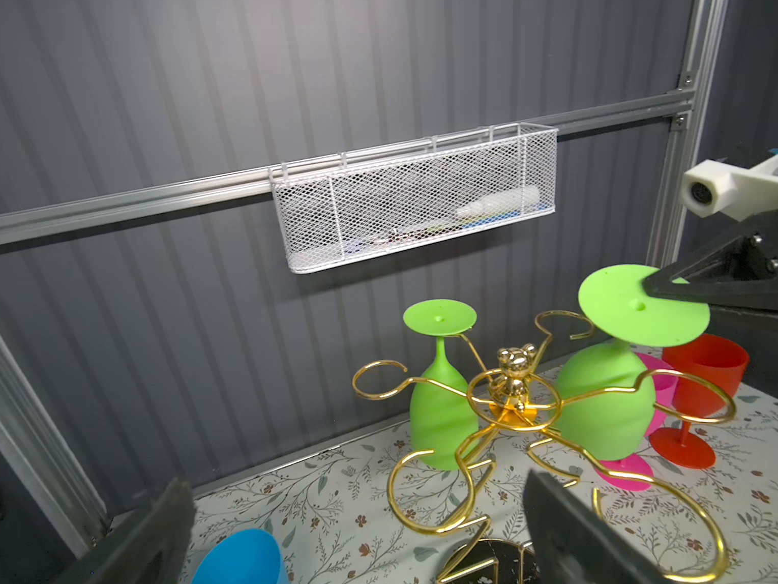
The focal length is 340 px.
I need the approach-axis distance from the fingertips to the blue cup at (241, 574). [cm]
13.5

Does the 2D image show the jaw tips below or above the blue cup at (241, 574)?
above

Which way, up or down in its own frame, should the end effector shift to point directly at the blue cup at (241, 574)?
down

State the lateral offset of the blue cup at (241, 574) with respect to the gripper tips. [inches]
left 4.6

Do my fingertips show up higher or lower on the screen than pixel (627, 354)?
lower

